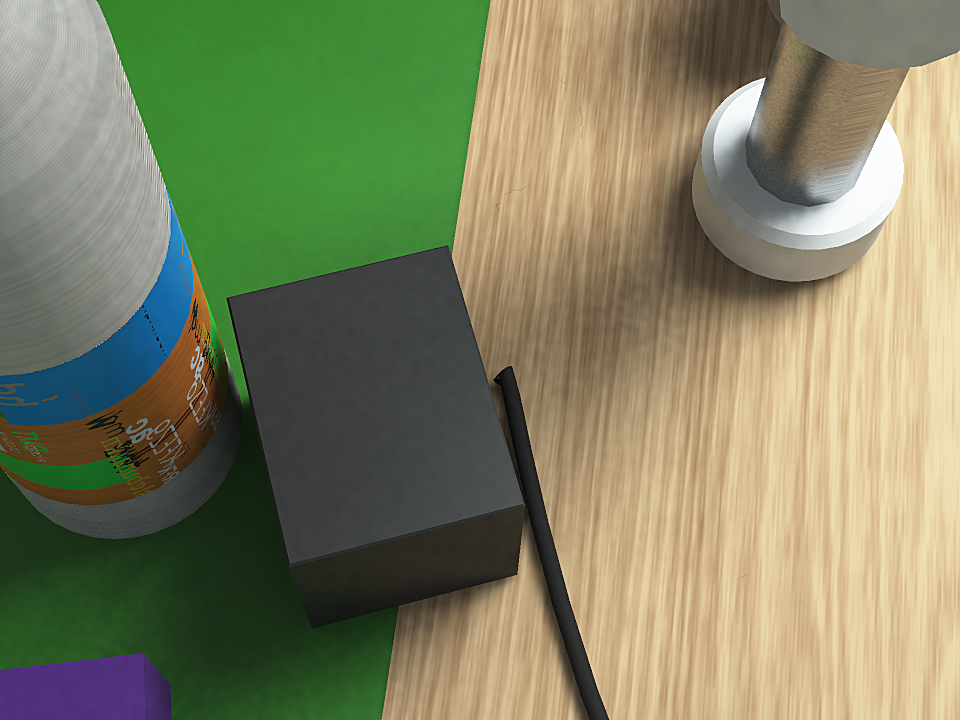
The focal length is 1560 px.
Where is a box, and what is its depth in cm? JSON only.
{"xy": [379, 436], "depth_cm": 49.5}
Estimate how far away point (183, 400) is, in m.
0.497
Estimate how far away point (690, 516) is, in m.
0.571
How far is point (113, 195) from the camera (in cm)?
38.6
